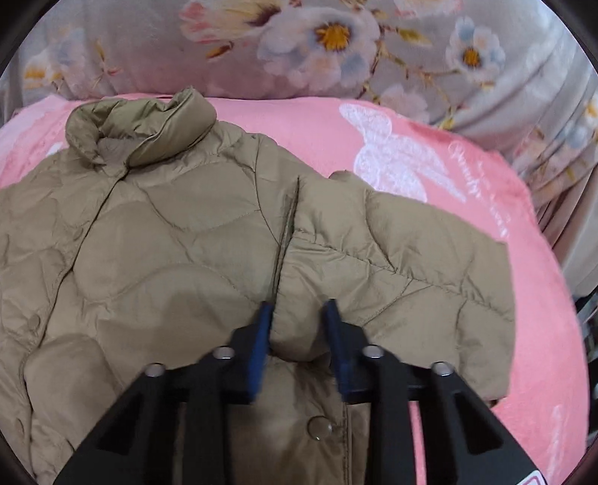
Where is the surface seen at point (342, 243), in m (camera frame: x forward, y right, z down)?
(0.150, 0.028, 0.001)

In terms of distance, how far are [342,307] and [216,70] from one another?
0.451 m

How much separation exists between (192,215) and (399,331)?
0.520 feet

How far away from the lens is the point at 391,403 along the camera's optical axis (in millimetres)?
50

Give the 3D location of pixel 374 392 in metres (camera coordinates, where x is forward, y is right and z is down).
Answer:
(0.059, 0.024, 0.047)

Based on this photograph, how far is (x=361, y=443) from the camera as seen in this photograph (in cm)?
8.2

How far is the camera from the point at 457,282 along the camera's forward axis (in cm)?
14.8

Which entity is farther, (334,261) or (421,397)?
(334,261)

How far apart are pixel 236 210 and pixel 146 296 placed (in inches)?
3.42

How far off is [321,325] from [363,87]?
49.3 cm

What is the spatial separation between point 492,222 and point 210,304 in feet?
1.414

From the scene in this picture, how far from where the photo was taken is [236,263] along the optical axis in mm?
136

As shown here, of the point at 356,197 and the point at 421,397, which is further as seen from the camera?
the point at 356,197

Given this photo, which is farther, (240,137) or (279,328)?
(240,137)

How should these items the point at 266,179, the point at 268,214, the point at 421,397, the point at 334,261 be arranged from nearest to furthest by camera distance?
the point at 421,397, the point at 334,261, the point at 268,214, the point at 266,179

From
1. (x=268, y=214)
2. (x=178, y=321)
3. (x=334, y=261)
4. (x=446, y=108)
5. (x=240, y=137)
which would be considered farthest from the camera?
(x=446, y=108)

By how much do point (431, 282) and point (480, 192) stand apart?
0.382 meters

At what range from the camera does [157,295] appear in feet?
0.375

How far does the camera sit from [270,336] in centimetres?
10.7

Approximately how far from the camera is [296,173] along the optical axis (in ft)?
0.663

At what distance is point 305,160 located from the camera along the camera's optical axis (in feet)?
0.851

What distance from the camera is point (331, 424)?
8.7cm

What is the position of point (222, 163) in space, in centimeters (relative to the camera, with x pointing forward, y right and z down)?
(20.4, -7.2, -7.5)
